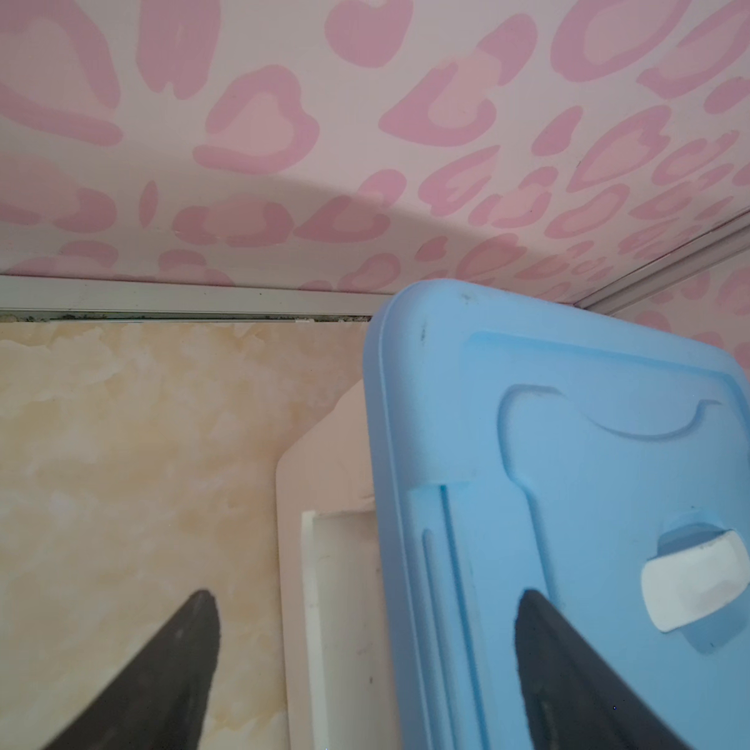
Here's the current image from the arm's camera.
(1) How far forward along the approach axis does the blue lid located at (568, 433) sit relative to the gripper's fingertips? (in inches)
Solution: The blue lid located at (568, 433) is 3.2 in ahead.
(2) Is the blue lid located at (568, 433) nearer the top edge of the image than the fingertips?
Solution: Yes.
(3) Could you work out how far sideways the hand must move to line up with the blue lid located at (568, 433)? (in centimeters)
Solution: That's 8.6 cm right.
